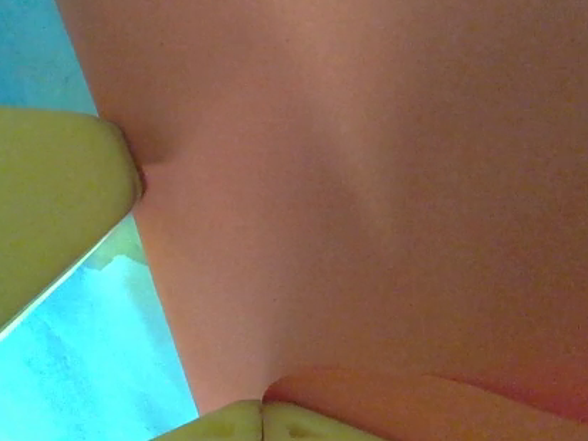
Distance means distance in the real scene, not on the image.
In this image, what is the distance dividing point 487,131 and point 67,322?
11.8cm

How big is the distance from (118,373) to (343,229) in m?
0.082

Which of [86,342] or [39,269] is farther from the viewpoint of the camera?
[86,342]

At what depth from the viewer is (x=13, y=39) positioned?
10.8 cm

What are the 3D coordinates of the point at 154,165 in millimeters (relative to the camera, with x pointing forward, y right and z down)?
(92, -23, -9)

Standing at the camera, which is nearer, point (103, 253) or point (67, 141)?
point (67, 141)

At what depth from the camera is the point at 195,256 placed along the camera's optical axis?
94mm

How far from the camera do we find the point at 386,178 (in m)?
0.065

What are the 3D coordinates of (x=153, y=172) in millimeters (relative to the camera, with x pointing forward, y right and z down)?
(93, -24, -8)

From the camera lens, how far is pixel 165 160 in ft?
0.296

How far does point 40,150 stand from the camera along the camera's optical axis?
72 mm

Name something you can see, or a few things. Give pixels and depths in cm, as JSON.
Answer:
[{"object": "sheet", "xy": [415, 128], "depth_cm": 6.1}]

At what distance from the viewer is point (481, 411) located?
0.068 meters

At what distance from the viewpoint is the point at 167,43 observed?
8.1 centimetres

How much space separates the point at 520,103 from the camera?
53 millimetres

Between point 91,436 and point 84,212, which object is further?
point 91,436

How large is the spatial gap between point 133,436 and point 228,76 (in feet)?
0.329

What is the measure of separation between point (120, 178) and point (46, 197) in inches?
0.50
